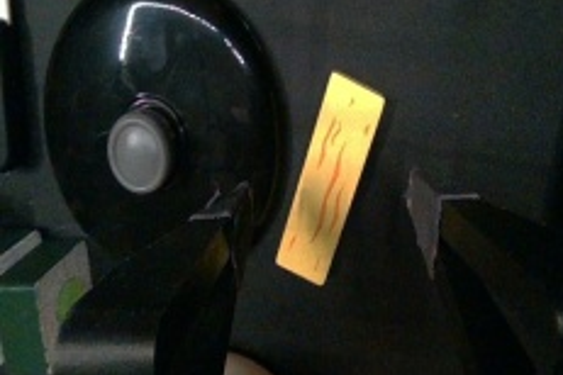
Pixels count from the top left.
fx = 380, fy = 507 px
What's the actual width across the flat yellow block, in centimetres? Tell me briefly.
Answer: Roughly 2.5 cm.
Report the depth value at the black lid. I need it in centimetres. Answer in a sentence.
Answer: Its depth is about 15.5 cm.
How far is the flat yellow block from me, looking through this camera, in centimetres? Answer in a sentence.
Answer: It's 17.5 cm away.
